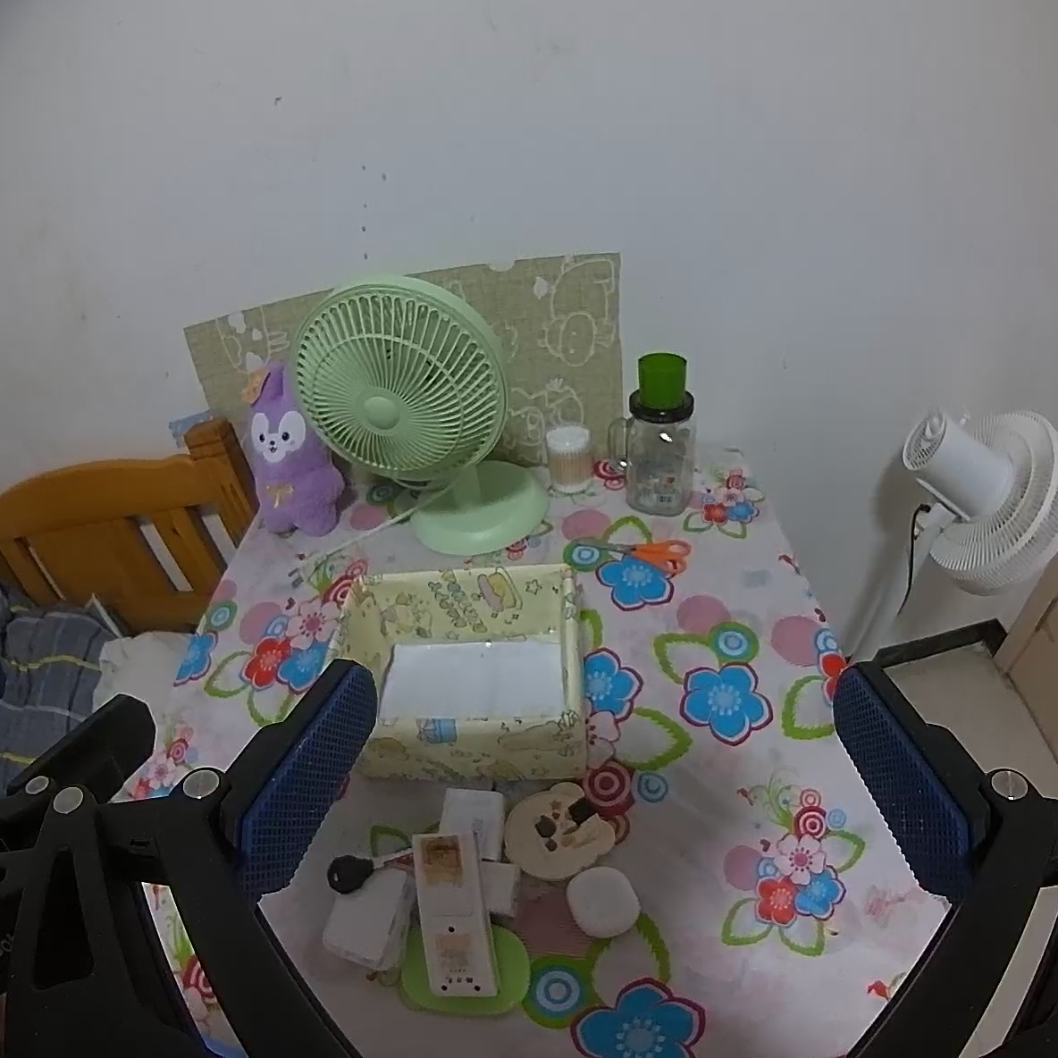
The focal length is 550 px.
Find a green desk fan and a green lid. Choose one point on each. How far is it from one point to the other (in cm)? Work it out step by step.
Green desk fan: pixel (397, 370), depth ≈ 43.0 cm
Green lid: pixel (660, 370), depth ≈ 56.2 cm
Gap in the image plane ≈ 23.5 cm
Depth gap = 56.2 - 43.0 = 13.2 cm
Straight-line distance = sqrt(gap in the image plane^2 + depth gap^2) = sqrt(23.5^2 + 13.2^2) = 27.0 cm
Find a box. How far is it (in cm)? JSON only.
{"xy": [472, 656], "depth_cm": 49.7}
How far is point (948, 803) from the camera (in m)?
0.062
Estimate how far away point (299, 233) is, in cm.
53.1
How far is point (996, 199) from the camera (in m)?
0.569
